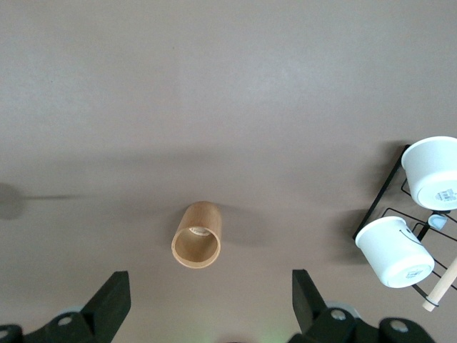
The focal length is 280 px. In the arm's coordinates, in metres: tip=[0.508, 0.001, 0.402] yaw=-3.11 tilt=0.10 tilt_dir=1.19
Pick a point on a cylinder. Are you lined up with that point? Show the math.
Cylinder: at (196, 244)
Where the gripper would land: (230, 161)
Offset right in the picture ≈ -0.068 m
Offset up in the picture ≈ -0.153 m
Picture right, in the arm's axes = (cos(yaw), sin(yaw)) = (cos(-3.11), sin(-3.11)) = (-1.000, -0.032)
Picture up, in the arm's axes = (-sin(yaw), cos(yaw)) = (0.032, -1.000)
Move = offset right × picture right + offset up × picture up = -0.068 × (-1.000, -0.032) + (-0.153) × (0.032, -1.000) = (0.063, 0.155) m
Goal = tip + move = (0.508, 0.001) + (0.063, 0.155) = (0.571, 0.156) m
Length of the move = √(0.063² + 0.155²) = 0.167 m
Lined up (within 0.02 m)? 0.167 ≥ 0.02, so no
